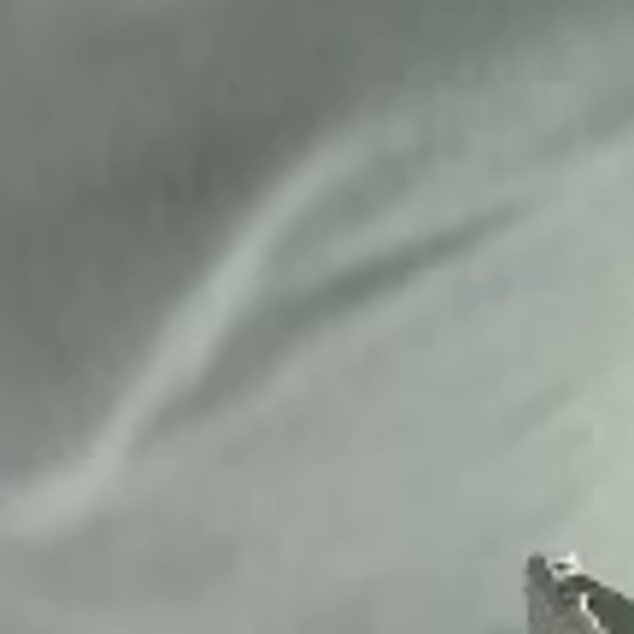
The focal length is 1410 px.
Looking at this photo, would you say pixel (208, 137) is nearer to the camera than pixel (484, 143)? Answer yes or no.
yes
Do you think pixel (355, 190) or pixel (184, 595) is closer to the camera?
pixel (355, 190)
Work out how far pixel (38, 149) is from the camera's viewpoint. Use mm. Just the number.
190
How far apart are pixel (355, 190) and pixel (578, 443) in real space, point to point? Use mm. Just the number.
107
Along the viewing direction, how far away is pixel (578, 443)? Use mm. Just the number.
308
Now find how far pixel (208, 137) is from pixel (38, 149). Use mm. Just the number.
26
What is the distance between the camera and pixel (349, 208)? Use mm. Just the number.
229
